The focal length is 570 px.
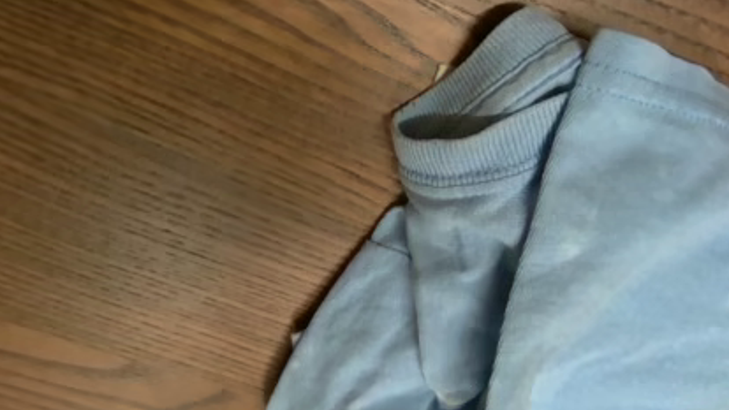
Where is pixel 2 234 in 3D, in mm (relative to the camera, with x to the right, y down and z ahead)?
(-125, 10, 191)

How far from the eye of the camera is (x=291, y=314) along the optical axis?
0.214 meters

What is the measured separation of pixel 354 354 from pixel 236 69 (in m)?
0.107

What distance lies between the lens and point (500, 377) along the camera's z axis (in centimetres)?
20.1

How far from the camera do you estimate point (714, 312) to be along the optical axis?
207mm

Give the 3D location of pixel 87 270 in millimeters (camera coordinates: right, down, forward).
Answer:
(-100, 23, 199)

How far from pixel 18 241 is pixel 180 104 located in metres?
0.079

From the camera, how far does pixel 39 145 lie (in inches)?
7.06

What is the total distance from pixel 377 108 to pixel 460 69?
28 mm

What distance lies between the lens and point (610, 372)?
0.216 metres

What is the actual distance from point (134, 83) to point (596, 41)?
13.5cm

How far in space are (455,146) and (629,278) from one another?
8.1 centimetres

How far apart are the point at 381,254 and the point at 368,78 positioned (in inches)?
2.35

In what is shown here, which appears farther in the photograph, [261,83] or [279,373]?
[279,373]

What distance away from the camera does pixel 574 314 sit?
0.196m

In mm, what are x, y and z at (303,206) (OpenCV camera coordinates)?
(-21, 1, 196)

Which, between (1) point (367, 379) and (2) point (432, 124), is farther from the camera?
(1) point (367, 379)

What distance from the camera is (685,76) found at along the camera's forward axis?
0.183 meters

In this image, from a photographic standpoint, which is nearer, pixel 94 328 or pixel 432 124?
pixel 432 124

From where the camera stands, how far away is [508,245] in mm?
191

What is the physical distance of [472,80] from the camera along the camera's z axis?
0.172 meters
